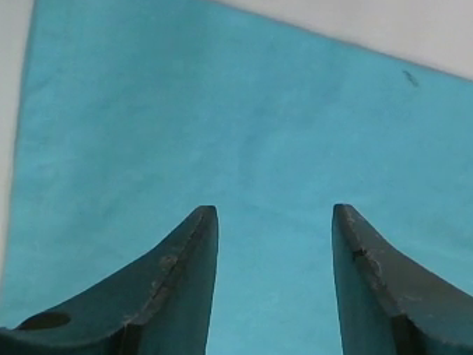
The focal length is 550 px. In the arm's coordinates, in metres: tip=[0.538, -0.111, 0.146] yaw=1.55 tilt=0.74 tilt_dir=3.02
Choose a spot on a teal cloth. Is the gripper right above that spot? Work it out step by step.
Teal cloth: pixel (170, 101)
Where the gripper would land: (252, 153)
Gap right in the image ≈ -0.041 m
Gap up in the image ≈ 0.026 m
Image right, in the arm's axes = (cos(yaw), sin(yaw)) = (cos(1.55), sin(1.55)) = (0.021, 1.000)
Image up, in the arm's axes = (-sin(yaw), cos(yaw)) = (-1.000, 0.021)
Move = gap right × image right + gap up × image up = -0.041 × (0.021, 1.000) + 0.026 × (-1.000, 0.021) = (-0.027, -0.040) m
New position = tip + move = (0.538, -0.111) + (-0.027, -0.040) = (0.511, -0.151) m
Length of the move = √((-0.027)² + (-0.040)²) = 0.048 m
Lined up (within 0.02 m)? 0.048 ≥ 0.02, so no
